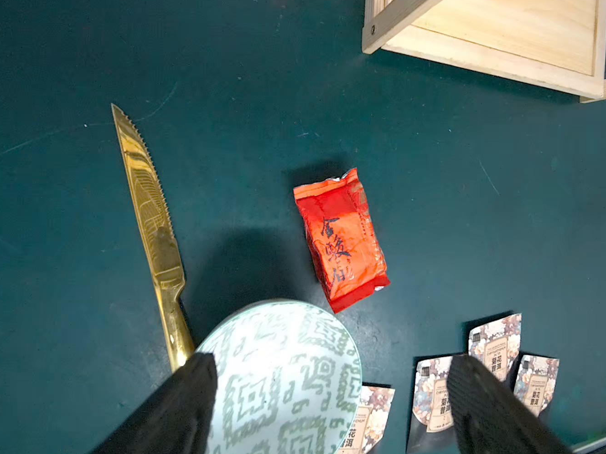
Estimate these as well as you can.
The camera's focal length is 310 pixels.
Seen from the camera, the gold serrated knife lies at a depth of 8.1 inches.
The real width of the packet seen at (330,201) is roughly 2.0 inches.
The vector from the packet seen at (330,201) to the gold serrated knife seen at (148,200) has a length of 4.9 inches.
